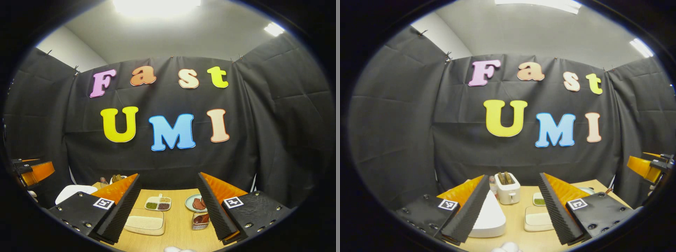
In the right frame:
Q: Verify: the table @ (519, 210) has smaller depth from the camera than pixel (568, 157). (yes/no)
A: yes
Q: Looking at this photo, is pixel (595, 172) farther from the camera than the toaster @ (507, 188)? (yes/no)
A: yes
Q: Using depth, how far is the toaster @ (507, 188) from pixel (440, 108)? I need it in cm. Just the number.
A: 101
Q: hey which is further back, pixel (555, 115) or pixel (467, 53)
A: pixel (467, 53)
